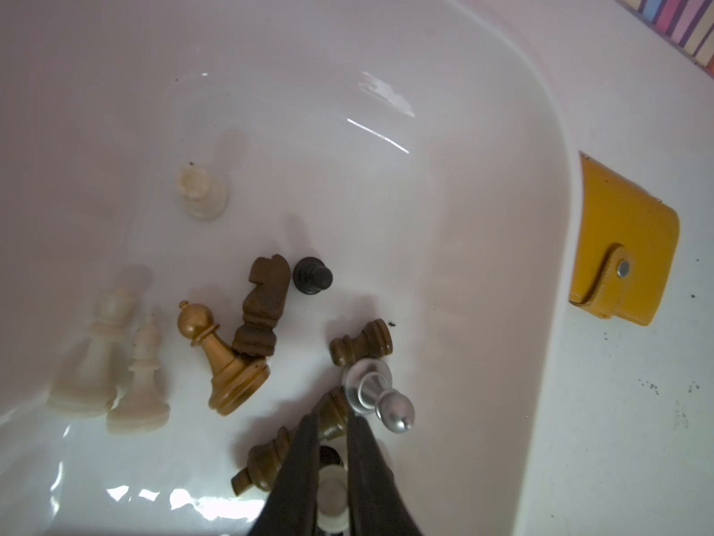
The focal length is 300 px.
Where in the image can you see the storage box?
(504, 139)

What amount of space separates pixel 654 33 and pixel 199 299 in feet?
1.14

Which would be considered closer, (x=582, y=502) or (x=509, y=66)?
(x=509, y=66)

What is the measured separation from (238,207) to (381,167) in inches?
2.75

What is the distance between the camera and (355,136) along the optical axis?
0.455 ft

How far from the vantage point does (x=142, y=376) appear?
0.351 ft

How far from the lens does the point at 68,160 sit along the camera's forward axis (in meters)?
0.10

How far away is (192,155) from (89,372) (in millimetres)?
84

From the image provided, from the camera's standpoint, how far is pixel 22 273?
0.10m

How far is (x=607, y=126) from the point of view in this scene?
0.22m

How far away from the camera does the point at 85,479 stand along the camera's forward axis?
0.347 ft

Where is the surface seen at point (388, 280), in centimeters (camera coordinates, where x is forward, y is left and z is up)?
(15.1, -1.5, -0.6)

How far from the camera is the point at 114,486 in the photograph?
0.11 m

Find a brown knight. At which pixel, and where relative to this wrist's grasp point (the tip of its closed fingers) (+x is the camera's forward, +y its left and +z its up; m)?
[263, 311], offset (0.022, 0.029, 0.033)

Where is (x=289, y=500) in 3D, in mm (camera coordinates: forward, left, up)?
(62, 14, -45)

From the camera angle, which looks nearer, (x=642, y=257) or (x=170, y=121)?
(x=170, y=121)

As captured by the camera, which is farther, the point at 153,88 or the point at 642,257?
the point at 642,257

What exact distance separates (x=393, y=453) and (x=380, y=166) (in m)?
0.13

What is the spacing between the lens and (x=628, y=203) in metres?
0.20
